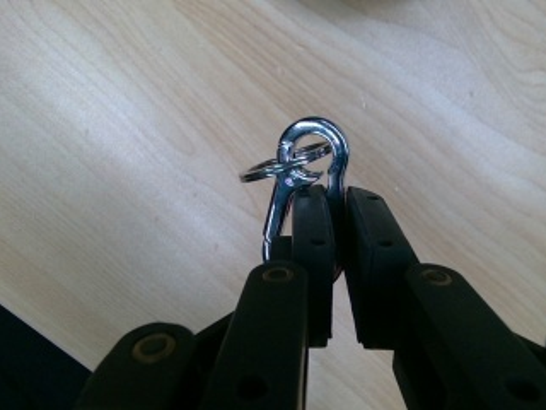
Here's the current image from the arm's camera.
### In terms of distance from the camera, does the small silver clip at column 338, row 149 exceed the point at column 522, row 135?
No

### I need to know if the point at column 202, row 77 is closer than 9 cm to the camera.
No

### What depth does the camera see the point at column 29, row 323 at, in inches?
Approximately 8.5 in.

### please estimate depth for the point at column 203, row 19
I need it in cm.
It's roughly 18.4 cm from the lens.

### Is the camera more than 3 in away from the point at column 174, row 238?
Yes

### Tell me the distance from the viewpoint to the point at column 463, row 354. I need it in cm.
I'd say 5.1 cm.

